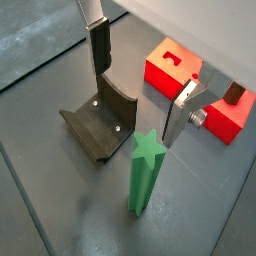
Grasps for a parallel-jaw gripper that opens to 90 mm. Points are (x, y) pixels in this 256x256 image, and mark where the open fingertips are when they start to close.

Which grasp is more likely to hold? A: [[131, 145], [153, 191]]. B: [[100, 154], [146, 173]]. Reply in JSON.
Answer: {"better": "A", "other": "finger_hits_object"}

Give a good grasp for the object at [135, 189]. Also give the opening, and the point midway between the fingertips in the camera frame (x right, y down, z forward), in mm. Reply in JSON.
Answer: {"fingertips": [[121, 158], [168, 176]], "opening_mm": 56, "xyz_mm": [22, 34, 178]}

